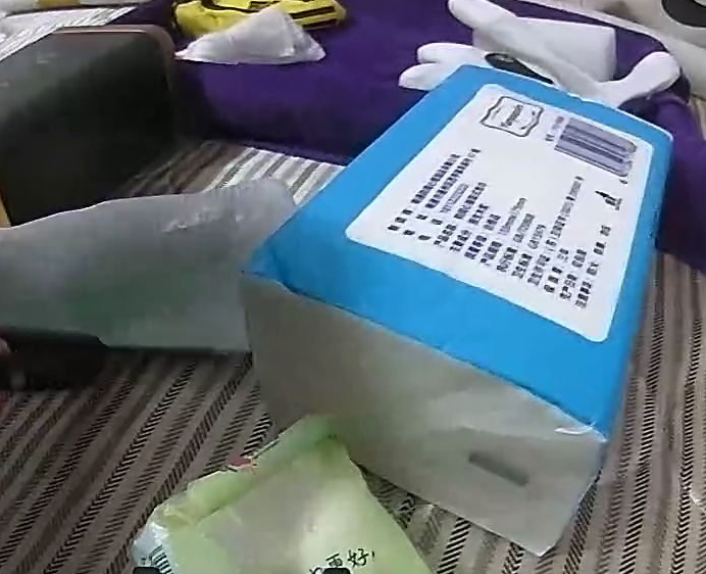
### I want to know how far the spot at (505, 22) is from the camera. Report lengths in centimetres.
32.4 centimetres

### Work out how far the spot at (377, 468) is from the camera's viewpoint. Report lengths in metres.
0.160 metres

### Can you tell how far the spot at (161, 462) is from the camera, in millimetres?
168 millimetres

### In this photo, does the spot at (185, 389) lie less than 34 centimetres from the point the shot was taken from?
yes

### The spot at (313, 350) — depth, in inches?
5.7 inches

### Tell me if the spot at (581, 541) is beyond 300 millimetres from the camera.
no

